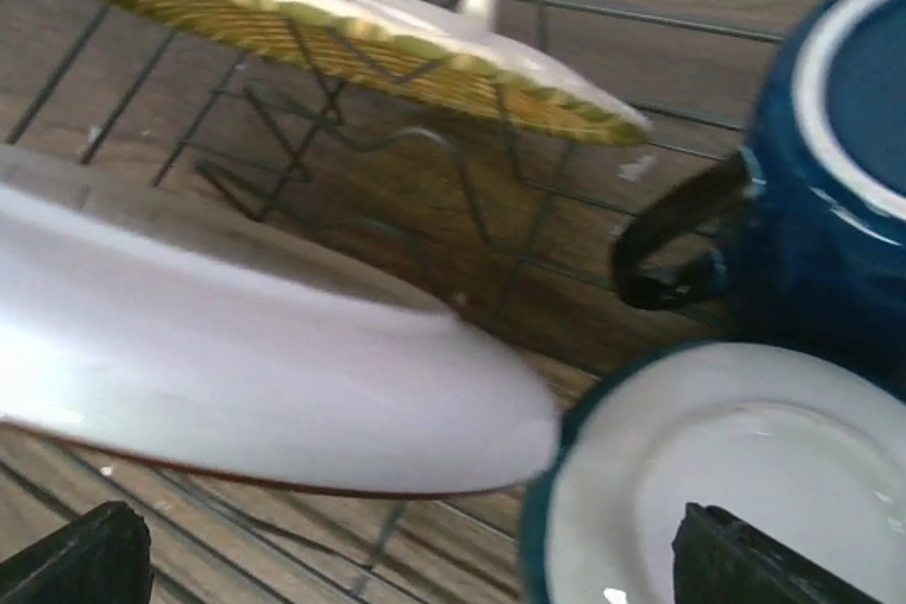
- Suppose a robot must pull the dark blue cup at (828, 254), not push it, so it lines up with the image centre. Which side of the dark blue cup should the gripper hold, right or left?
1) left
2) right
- 1) left
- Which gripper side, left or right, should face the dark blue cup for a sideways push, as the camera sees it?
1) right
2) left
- 1) right
